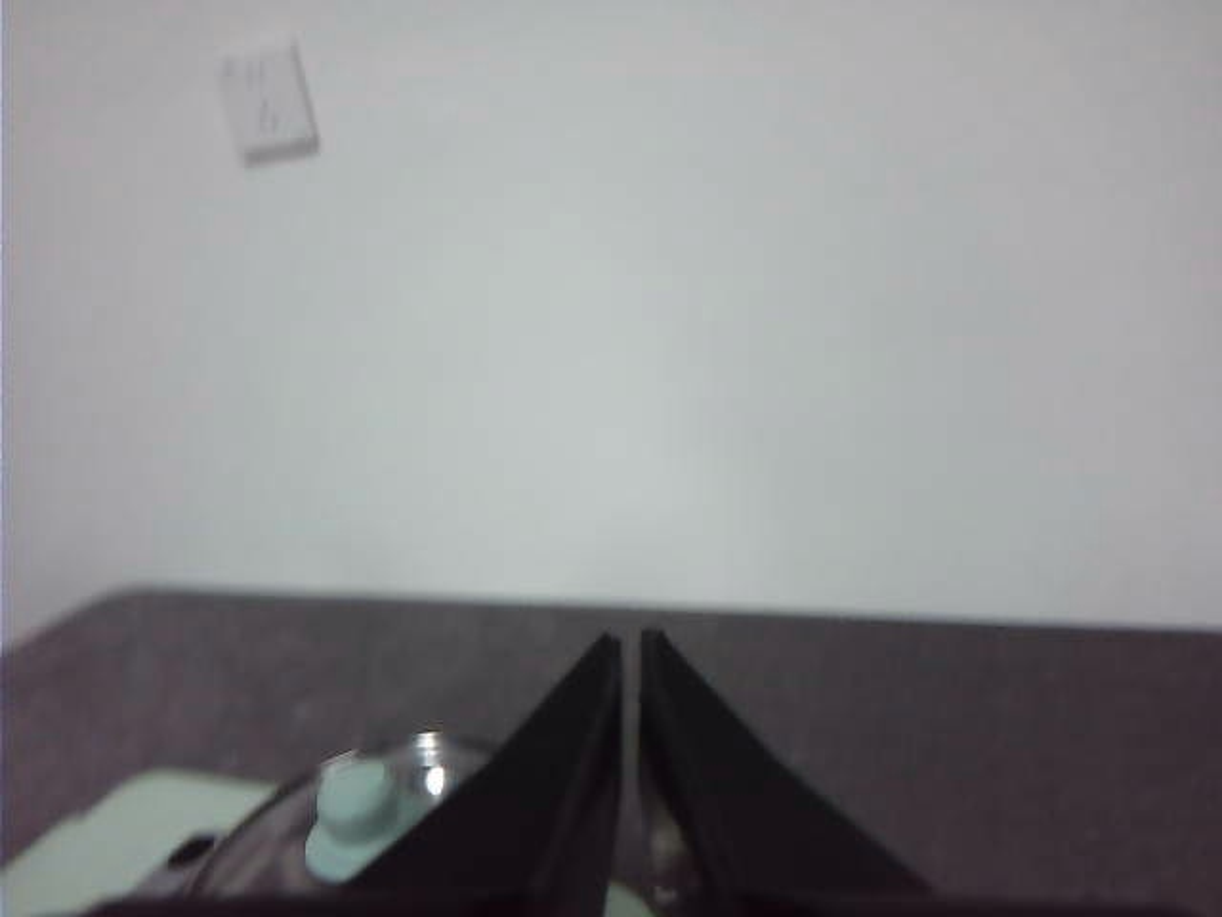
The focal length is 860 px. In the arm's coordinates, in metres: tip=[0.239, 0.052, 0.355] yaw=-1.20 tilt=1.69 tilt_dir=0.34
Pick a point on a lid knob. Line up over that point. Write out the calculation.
Lid knob: pixel (354, 812)
Going straight down, the gripper lands: below the picture
Error right in the picture ≈ -0.128 m
Error up in the picture ≈ 0.181 m
Picture right, in the arm's axes = (cos(yaw), sin(yaw)) = (cos(-1.20), sin(-1.20)) = (0.362, -0.932)
Picture up, in the arm's axes = (-sin(yaw), cos(yaw)) = (0.932, 0.362)
Move = error right × picture right + error up × picture up = -0.128 × (0.362, -0.932) + 0.181 × (0.932, 0.362) = (0.122, 0.185) m
Target = tip + move = (0.239, 0.052) + (0.122, 0.185) = (0.361, 0.237) m
Distance to move = √(0.122² + 0.185²) = 0.222 m
Lined up to begin with (within 0.02 m)? 0.222 ≥ 0.02, so no
